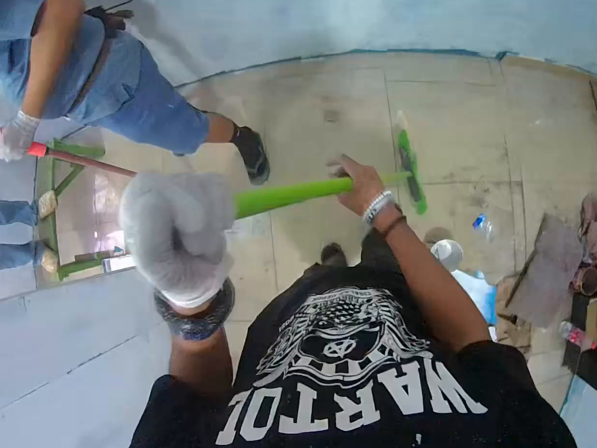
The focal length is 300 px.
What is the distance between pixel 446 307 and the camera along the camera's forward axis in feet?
1.14

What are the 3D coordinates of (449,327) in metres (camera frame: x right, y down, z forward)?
(0.189, 0.128, 0.325)

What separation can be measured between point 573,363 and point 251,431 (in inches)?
73.29

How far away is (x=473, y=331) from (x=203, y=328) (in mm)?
307

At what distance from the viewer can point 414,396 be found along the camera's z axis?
185 millimetres

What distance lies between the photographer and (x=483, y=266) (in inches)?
47.83

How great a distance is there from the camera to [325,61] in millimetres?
1313

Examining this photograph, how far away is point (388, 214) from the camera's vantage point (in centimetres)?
45.2

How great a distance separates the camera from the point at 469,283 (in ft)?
3.90

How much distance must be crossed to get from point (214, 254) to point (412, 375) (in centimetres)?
18.5

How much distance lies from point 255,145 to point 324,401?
1272 mm

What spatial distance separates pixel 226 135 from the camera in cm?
116.3

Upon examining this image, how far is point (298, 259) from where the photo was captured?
1.35 metres

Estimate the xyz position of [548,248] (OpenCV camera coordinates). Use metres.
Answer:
(1.249, 0.098, 1.115)

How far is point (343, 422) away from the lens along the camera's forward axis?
0.605 feet

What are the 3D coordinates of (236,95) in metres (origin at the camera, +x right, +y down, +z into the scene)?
(-0.321, -0.644, 1.383)

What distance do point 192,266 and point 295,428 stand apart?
13.7cm

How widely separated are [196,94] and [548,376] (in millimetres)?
2473
